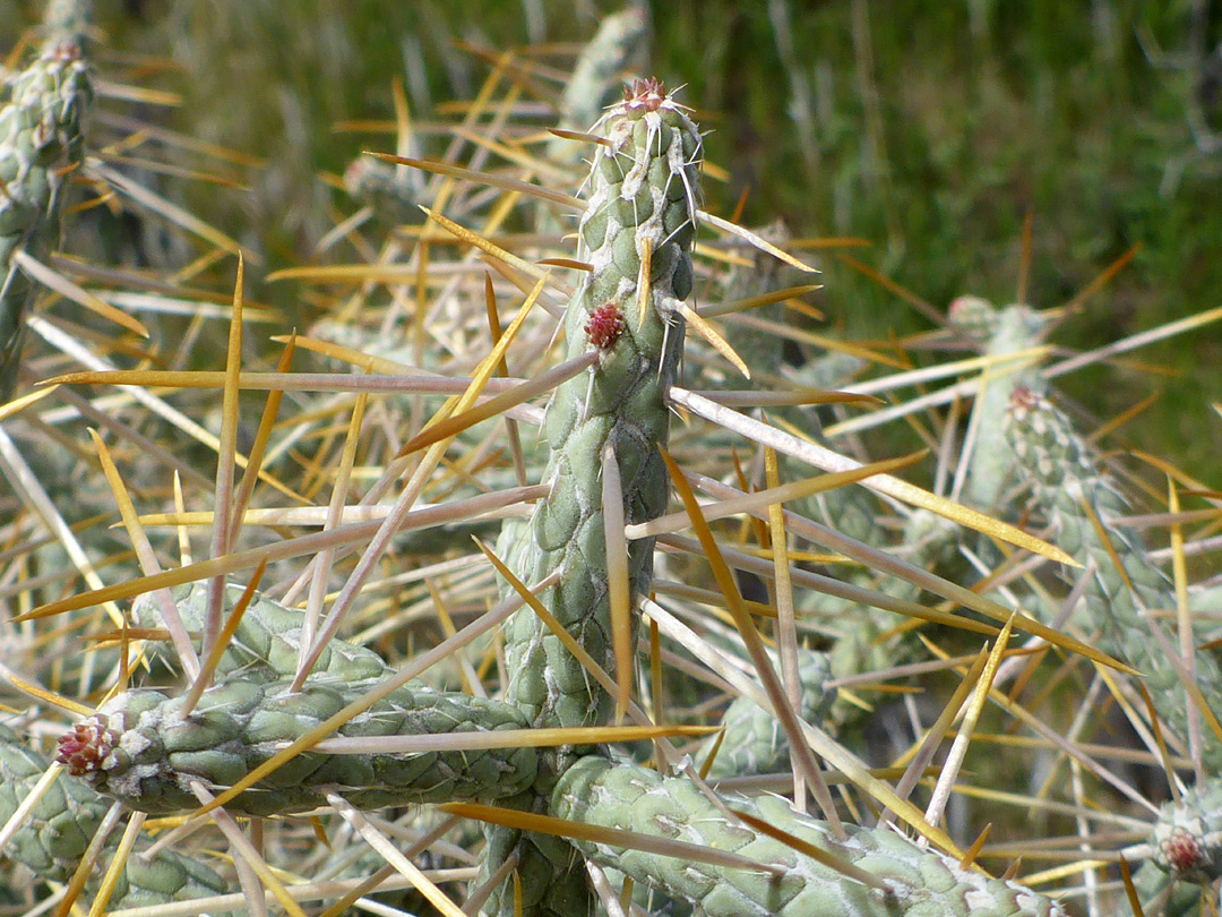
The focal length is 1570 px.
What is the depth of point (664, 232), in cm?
14.3
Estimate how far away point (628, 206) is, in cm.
14.3
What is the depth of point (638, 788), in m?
0.146
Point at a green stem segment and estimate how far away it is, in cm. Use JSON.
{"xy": [272, 719], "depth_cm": 13.6}
